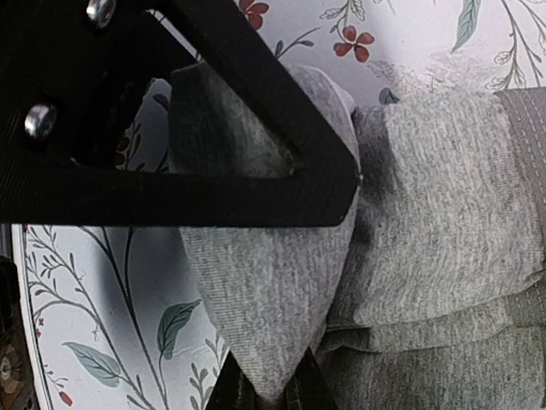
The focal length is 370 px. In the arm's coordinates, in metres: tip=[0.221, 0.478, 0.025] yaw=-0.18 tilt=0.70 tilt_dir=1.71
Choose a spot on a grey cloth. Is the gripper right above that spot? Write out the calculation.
Grey cloth: at (268, 281)
Going straight down, the gripper lands at: (286, 337)
Offset right in the image ≈ 0.007 m, ignoring height (the point only appears left of the landing spot because of the viewpoint)
Offset up in the image ≈ 0.024 m
Image right, in the arm's axes = (cos(yaw), sin(yaw)) = (cos(-0.18), sin(-0.18)) = (0.984, -0.179)
Image up, in the arm's axes = (-sin(yaw), cos(yaw)) = (0.179, 0.984)
Move = offset right × image right + offset up × image up = 0.007 × (0.984, -0.179) + 0.024 × (0.179, 0.984) = (0.011, 0.022) m
Target = tip + move = (0.221, 0.478) + (0.011, 0.022) = (0.232, 0.500) m
Length of the move = √(0.011² + 0.022²) = 0.025 m
Lined up (within 0.02 m)? 0.025 ≥ 0.02, so no
